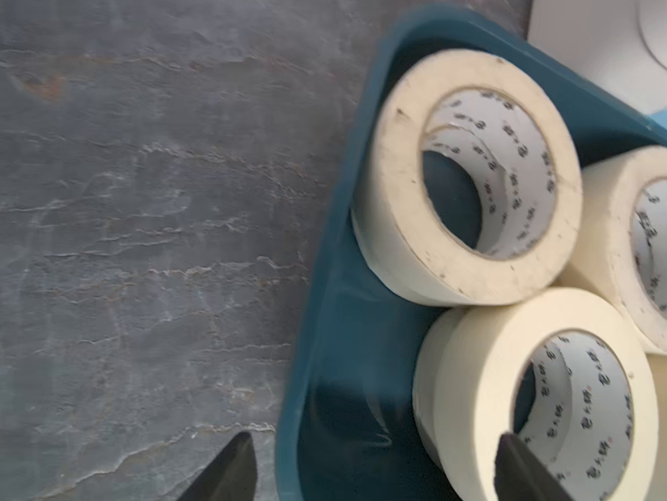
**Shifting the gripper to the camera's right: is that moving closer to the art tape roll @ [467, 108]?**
Yes

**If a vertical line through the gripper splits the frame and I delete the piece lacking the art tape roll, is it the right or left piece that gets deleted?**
Left

